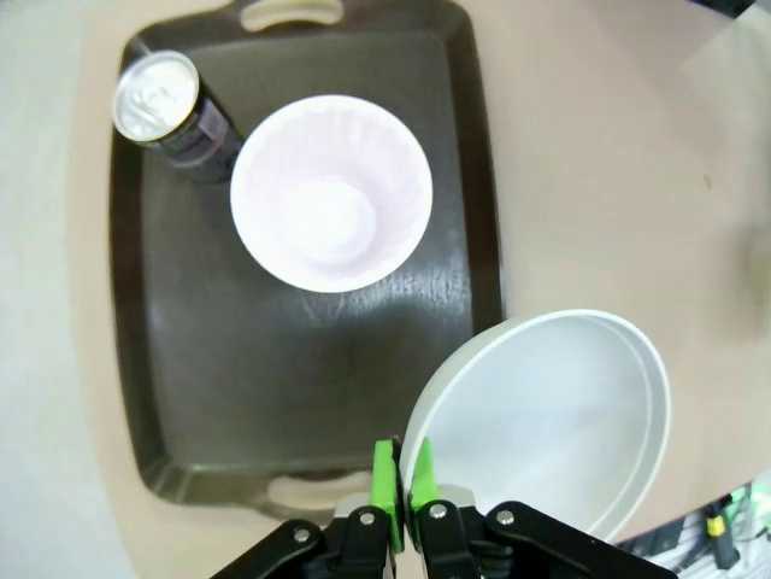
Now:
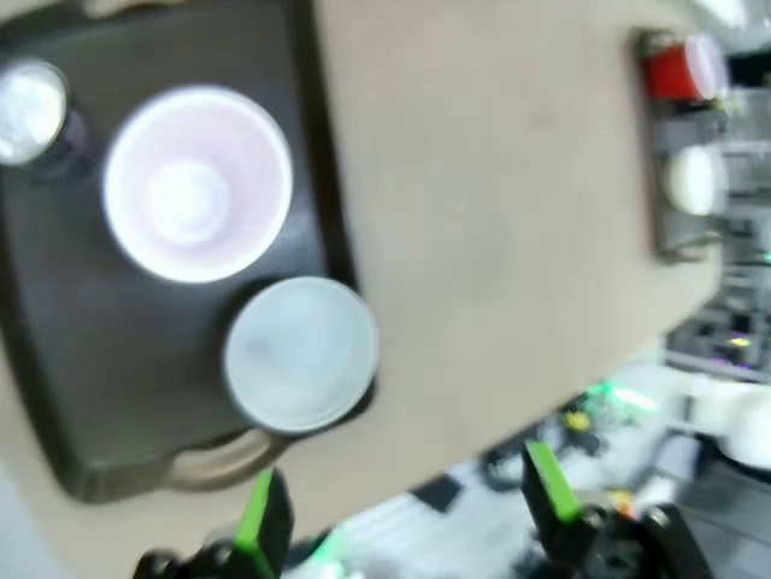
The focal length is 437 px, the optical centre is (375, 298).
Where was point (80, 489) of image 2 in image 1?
[159, 482]
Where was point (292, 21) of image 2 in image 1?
[451, 50]
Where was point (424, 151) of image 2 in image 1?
[589, 199]
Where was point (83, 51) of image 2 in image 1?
[237, 61]
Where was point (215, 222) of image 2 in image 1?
[356, 245]
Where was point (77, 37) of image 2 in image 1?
[231, 47]
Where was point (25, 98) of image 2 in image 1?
[160, 83]
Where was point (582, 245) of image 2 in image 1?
[748, 324]
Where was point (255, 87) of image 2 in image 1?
[412, 113]
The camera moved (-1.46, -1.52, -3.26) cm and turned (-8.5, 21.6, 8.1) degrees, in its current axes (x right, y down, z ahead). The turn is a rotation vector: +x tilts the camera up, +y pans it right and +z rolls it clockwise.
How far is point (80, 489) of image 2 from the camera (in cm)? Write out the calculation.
Same point in image 1: (159, 482)
Lens distortion: too large to triangulate
Depth ≈ 28.1 cm
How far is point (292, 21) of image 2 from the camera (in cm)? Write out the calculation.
Same point in image 1: (451, 50)
Lens distortion: too large to triangulate
Depth ≈ 31.3 cm
